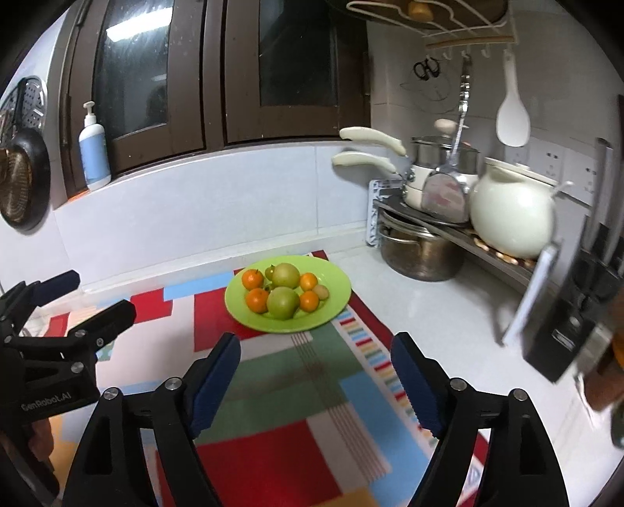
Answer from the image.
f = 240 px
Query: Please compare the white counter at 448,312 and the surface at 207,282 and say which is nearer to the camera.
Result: white counter at 448,312
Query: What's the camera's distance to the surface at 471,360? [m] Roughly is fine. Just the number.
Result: 0.27
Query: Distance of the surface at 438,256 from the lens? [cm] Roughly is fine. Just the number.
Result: 41
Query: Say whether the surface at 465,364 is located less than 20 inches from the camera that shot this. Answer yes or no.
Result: Yes
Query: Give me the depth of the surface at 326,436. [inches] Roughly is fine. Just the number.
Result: 8
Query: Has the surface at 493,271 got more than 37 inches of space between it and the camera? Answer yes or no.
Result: No
